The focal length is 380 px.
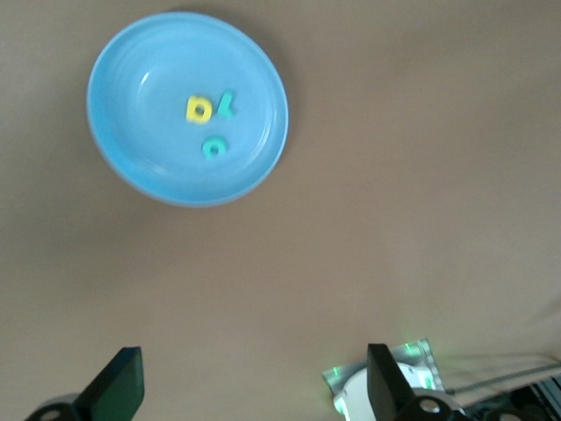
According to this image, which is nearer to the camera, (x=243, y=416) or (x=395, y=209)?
(x=395, y=209)

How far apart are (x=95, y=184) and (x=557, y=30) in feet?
1.737

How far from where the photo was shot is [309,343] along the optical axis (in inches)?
24.67

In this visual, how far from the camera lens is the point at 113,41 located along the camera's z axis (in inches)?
13.39

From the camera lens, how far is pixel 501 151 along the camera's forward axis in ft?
1.525

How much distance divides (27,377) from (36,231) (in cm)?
30.0

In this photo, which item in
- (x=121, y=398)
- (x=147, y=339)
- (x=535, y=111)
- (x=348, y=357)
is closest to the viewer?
(x=121, y=398)

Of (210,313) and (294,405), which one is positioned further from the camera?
(294,405)

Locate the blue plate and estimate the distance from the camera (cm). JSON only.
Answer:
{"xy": [152, 64], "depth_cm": 36.9}

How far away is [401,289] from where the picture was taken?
0.577 metres

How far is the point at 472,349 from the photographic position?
0.678 meters

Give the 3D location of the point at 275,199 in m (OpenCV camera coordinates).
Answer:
(-0.007, -0.013, 0.471)

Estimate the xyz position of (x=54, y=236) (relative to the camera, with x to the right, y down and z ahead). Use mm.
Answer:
(-282, 33, 471)

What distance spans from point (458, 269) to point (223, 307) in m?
0.356

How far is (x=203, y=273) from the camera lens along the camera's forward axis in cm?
52.5

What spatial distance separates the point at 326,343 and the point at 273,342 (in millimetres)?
90

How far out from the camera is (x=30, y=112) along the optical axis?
0.389 metres

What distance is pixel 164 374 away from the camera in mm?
634
